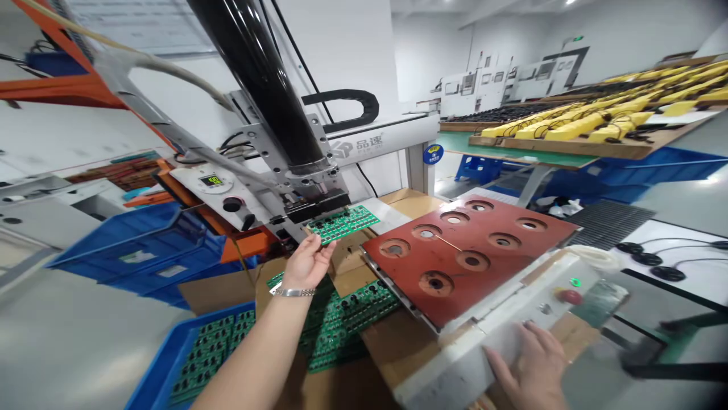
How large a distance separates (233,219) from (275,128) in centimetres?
29.3

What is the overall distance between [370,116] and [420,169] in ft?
0.92

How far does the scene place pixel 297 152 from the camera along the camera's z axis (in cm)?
24.2

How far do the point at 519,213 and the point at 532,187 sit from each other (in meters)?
0.90

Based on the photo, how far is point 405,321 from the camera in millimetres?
313

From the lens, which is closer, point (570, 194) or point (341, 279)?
point (341, 279)

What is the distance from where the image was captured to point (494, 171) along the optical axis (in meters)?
2.01

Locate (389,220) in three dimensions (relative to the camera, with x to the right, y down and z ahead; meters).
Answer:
(0.067, 0.056, 0.547)

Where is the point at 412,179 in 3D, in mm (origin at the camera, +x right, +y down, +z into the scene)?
(178, -139, 697)

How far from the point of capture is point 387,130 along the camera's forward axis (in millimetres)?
426

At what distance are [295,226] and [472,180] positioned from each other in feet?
7.38

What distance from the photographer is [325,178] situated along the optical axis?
26.6cm

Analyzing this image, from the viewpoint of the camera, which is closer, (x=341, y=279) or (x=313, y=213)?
(x=313, y=213)

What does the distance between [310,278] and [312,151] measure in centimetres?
25.6

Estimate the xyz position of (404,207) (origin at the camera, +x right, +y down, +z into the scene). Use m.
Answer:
(0.127, 0.007, 0.614)

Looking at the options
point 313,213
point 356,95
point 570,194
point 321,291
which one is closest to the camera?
point 313,213

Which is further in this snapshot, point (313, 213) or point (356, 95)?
point (356, 95)

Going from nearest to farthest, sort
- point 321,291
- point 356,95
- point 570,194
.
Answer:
1. point 356,95
2. point 321,291
3. point 570,194

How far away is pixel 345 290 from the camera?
15.20 inches

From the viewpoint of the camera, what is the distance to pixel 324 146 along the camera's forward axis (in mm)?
302

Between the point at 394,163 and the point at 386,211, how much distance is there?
0.989 feet

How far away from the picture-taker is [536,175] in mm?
938

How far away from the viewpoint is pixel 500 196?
1.46m
